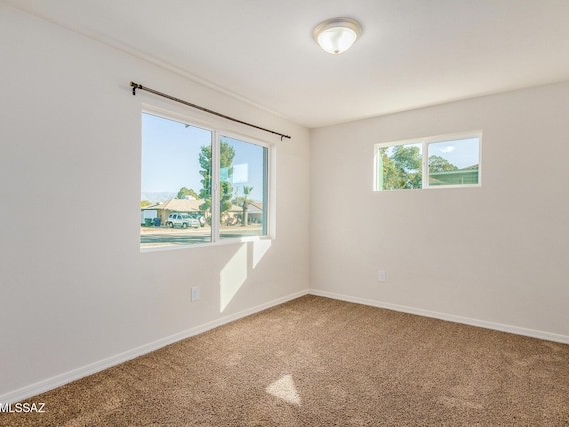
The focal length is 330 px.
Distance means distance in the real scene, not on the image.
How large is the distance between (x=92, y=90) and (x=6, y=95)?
1.66 feet

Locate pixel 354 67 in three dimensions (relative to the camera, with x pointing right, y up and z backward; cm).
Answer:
(57, 120, -273)

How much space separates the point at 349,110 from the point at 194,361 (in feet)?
9.96

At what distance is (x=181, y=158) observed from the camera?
9.93 ft

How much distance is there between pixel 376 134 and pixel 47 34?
10.9ft

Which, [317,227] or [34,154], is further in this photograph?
[317,227]

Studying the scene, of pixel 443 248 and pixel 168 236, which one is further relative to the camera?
pixel 443 248

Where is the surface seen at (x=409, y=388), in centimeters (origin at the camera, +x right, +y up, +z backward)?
(81, -114, -216)

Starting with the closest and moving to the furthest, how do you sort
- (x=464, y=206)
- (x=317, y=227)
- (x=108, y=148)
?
(x=108, y=148) < (x=464, y=206) < (x=317, y=227)

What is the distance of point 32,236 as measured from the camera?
79.2 inches

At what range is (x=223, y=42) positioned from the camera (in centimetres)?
234

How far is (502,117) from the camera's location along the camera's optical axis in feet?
10.6

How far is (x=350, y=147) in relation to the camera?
14.0 feet

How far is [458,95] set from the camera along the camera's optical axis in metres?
3.34

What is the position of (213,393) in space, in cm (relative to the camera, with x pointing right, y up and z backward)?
(-45, -113, -206)

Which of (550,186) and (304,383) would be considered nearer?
(304,383)

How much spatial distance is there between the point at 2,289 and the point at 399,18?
2.87 meters

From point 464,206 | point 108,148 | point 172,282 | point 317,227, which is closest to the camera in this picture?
point 108,148

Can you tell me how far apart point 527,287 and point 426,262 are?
3.01 feet

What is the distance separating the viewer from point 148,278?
265cm

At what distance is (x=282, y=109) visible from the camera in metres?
3.84

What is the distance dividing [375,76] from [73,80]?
2.34m

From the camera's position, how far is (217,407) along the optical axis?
1.91 metres
